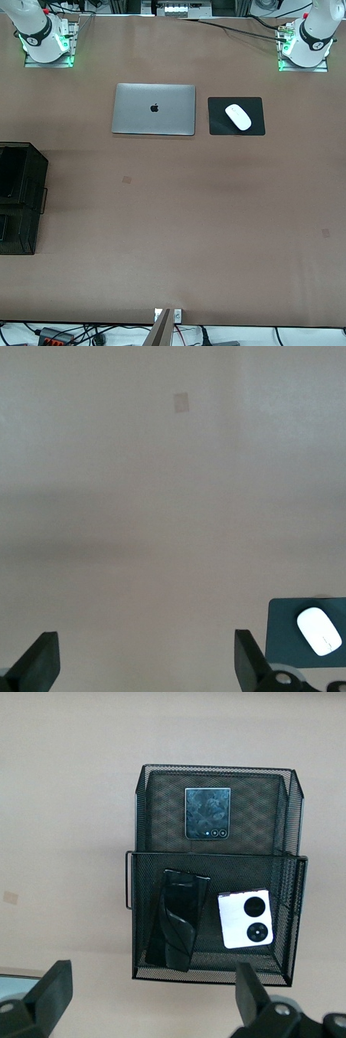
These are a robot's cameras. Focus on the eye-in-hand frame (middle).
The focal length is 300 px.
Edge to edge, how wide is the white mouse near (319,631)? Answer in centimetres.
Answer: ~5.8 centimetres.
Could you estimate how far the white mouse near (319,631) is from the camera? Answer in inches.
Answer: ~22.2 inches.
